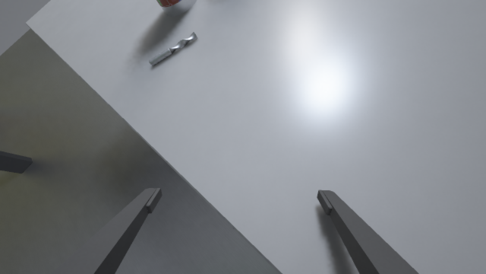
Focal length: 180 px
(1) To center the gripper on point (204, 154), go left or right?
(a) left
(b) right
Solution: (a)
(2) To grab the drill bit located at (171, 50), do I steer left or right?
(a) right
(b) left
Solution: (b)
(3) Work out where to send the fingers, relative to themselves, to reach point (296, 4).
(a) 3 in left, 5 in up and 6 in forward
(b) 3 in right, 5 in up and 6 in forward
(c) 3 in left, 5 in down and 6 in forward
(d) 3 in right, 5 in down and 6 in forward
Solution: (b)
